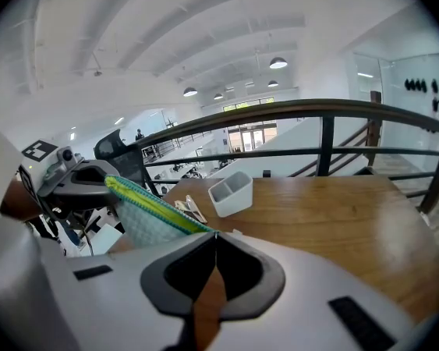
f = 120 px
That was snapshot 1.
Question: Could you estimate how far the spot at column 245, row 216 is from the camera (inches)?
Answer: 12.7 inches

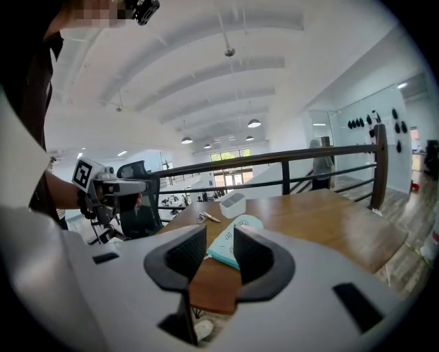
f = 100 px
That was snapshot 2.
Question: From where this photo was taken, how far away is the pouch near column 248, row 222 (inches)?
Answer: 12.5 inches

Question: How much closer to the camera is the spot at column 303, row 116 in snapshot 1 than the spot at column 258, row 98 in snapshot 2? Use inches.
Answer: 130.0 inches

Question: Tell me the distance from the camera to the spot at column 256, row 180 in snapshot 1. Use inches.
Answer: 18.4 inches

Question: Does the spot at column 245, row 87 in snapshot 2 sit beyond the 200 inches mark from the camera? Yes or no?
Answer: No

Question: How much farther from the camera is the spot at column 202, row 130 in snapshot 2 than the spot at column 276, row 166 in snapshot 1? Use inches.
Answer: 156.4 inches

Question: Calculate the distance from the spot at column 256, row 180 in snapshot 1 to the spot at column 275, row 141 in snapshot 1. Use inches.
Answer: 64.1 inches

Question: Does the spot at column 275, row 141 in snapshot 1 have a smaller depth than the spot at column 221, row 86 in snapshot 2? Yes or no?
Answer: Yes

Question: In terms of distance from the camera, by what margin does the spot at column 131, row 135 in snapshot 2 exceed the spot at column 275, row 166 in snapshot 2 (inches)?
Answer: 48.8 inches

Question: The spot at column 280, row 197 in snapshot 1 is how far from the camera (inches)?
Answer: 13.7 inches

